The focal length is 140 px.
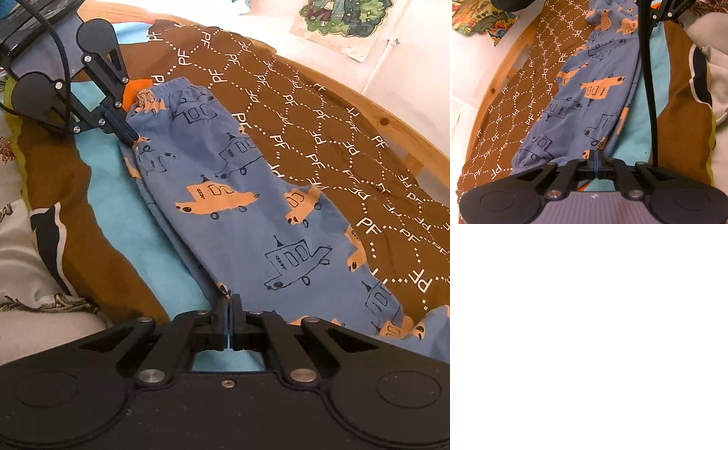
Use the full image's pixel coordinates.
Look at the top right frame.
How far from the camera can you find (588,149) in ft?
0.566

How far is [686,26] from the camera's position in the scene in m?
0.134

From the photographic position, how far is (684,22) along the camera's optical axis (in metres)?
0.135

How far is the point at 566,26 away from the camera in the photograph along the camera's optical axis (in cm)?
41.7

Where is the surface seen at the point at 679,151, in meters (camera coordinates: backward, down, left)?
(-0.091, 0.031, -0.072)

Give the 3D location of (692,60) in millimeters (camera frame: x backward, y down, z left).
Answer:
(-112, -57, -109)

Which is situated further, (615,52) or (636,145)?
(615,52)

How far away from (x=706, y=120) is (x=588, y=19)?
41.4 cm

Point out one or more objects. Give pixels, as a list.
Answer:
- elastic cuff [522, 163]

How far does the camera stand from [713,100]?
9.0cm

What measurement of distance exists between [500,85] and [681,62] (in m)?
0.593

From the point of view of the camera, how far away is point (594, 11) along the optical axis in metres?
0.335

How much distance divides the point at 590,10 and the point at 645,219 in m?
0.510

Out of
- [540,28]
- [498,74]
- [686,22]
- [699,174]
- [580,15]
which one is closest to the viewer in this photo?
[699,174]

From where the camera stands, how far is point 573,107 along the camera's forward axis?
0.254 metres

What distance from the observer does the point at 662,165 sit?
0.098 metres

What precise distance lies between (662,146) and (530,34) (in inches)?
27.80

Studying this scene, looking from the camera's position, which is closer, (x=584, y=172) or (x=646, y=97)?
(x=584, y=172)
